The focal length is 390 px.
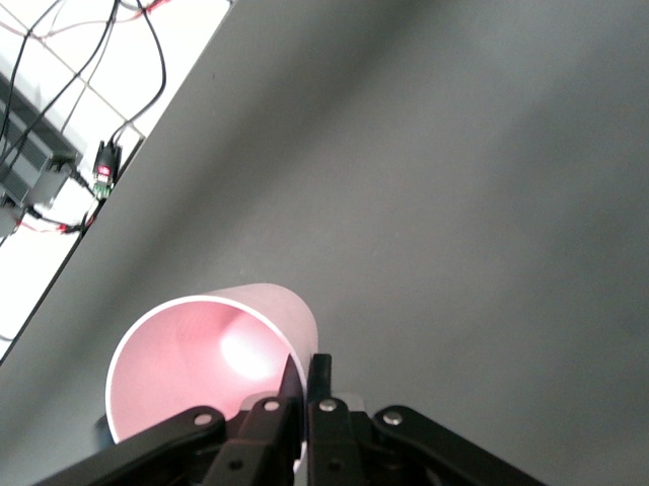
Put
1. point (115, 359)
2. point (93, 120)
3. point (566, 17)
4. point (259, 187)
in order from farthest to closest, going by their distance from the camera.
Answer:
point (93, 120) > point (259, 187) > point (566, 17) > point (115, 359)

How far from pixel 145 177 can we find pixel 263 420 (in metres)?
0.59

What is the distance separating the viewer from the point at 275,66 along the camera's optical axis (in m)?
0.53

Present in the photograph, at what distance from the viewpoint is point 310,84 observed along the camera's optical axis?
1.716 ft

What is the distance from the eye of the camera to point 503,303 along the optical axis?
0.54 meters

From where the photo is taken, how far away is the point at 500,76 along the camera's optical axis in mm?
471

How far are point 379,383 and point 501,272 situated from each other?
0.25 m

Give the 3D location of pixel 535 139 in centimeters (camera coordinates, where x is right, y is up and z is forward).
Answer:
(25.6, 13.0, 47.9)

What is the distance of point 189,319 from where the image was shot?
187 millimetres

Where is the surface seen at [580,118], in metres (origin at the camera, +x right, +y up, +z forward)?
(0.302, 0.150, 0.463)

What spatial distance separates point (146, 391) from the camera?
6.16 inches

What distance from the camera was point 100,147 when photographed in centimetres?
61.2

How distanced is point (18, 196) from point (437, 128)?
650mm

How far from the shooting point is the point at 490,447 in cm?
59.1

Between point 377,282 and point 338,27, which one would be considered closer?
point 338,27

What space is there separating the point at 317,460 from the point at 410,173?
1.543ft

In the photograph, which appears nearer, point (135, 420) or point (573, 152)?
point (135, 420)

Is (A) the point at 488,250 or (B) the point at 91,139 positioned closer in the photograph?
(A) the point at 488,250

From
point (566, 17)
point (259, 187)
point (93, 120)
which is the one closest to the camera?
point (566, 17)

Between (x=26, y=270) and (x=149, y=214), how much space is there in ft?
0.99

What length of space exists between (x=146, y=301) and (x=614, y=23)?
75.4cm

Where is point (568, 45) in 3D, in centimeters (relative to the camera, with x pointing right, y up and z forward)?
(27.8, 23.1, 44.8)

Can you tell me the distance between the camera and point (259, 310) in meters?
0.14
